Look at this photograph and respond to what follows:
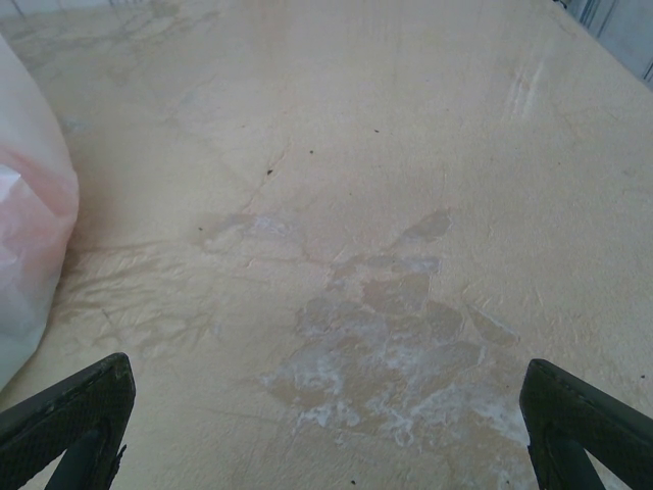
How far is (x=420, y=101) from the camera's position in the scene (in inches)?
10.03

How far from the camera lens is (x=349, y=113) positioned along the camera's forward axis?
0.826ft

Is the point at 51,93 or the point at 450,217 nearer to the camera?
the point at 450,217

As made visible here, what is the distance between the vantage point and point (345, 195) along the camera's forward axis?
0.209 m

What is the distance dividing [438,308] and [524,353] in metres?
0.036

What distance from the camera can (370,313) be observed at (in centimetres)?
16.8

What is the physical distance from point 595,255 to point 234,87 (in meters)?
0.239

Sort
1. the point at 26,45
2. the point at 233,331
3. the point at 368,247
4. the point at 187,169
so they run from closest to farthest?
1. the point at 233,331
2. the point at 368,247
3. the point at 187,169
4. the point at 26,45

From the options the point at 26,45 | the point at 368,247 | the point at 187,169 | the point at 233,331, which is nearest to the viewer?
the point at 233,331

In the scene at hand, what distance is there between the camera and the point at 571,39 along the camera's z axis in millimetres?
289

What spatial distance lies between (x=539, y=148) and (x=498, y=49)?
4.30 inches

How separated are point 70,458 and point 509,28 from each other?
0.361 m

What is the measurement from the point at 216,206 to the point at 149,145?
0.244 ft

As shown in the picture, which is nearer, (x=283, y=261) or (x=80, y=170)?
(x=283, y=261)

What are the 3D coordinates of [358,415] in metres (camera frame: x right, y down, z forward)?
(0.012, 0.062, 0.144)

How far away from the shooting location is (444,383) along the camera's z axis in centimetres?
14.8

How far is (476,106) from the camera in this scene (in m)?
0.248

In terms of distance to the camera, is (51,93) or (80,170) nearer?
(80,170)

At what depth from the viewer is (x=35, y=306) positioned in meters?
0.165

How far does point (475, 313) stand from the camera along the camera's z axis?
0.164m

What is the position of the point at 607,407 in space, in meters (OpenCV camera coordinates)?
(0.049, 0.029, 0.069)

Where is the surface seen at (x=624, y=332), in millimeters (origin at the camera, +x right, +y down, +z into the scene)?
(117, 35, 155)
